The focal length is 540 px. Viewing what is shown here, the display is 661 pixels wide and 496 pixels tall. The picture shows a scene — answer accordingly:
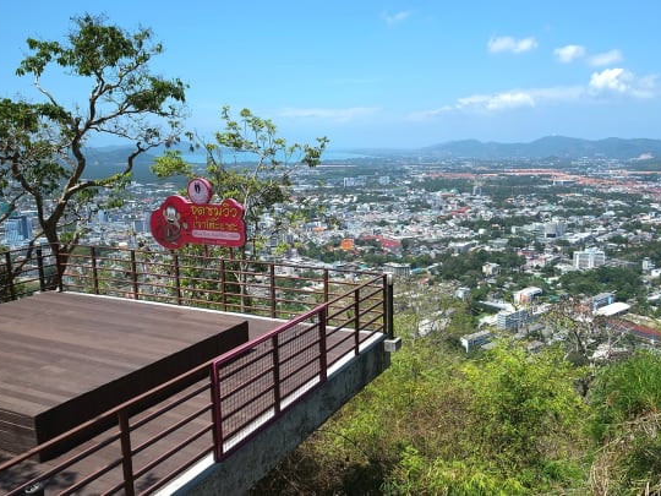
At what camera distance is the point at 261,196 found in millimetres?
15583

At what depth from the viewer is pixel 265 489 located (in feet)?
26.9

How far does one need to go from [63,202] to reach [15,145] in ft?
5.32

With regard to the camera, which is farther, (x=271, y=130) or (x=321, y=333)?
(x=271, y=130)

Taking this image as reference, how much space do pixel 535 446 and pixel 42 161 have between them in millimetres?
13022

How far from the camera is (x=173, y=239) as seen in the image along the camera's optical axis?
911 centimetres

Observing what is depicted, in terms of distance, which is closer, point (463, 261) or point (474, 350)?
point (474, 350)

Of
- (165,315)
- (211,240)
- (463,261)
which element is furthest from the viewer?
(463,261)

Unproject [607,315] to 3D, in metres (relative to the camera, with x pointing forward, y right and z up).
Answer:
(17.99, 9.59, -2.33)

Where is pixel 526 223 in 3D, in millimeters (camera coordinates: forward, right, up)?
(72983, 27203, 3392)

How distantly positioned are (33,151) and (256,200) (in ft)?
17.8

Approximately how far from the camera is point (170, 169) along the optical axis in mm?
14715

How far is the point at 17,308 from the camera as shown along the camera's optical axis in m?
7.86

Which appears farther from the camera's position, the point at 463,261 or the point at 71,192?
the point at 463,261

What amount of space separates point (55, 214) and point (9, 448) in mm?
10796

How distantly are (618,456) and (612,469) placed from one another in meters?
0.16

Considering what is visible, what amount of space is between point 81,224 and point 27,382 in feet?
36.0

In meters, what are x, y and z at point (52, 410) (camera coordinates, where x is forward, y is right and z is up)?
(4.48, -2.17, -1.28)

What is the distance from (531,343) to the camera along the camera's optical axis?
15822 mm

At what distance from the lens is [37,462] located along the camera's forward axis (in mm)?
4451

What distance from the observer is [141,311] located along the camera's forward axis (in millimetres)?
7658

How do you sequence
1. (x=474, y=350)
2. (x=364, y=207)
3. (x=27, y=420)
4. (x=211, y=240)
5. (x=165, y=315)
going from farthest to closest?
(x=364, y=207) → (x=474, y=350) → (x=211, y=240) → (x=165, y=315) → (x=27, y=420)

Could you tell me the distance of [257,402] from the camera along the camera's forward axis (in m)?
5.22
